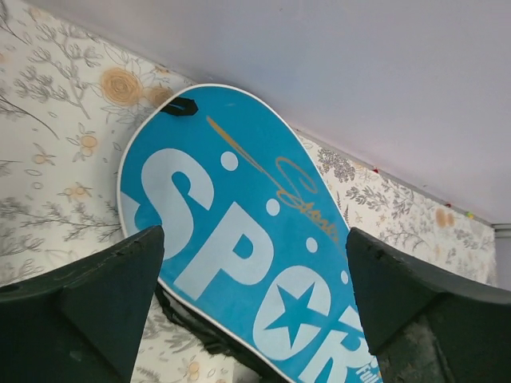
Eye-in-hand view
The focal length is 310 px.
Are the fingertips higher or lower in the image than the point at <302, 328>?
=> Higher.
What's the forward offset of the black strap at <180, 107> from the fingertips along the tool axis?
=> 18.2 centimetres.
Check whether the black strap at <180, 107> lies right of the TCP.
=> No.
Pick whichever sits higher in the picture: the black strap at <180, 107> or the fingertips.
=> The black strap at <180, 107>.
